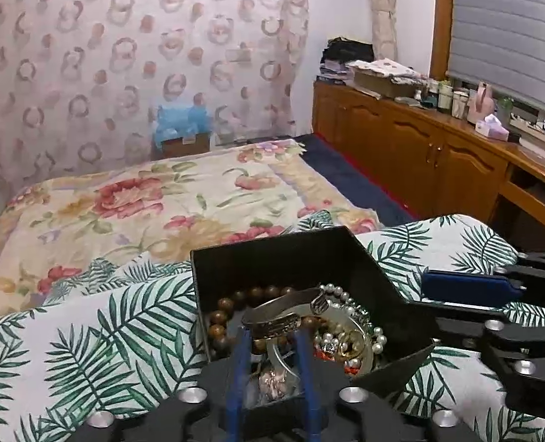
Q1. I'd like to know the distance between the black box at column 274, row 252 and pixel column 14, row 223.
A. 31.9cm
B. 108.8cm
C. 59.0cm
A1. B

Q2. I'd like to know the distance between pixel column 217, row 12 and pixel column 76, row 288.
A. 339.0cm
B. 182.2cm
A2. B

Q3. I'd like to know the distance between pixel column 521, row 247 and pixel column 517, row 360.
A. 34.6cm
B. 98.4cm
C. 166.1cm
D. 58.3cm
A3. C

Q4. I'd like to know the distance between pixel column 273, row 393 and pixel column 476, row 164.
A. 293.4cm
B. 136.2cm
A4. B

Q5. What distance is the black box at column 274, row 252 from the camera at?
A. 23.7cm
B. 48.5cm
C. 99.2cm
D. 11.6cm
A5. A

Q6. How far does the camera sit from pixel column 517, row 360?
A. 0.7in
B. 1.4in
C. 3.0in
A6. C

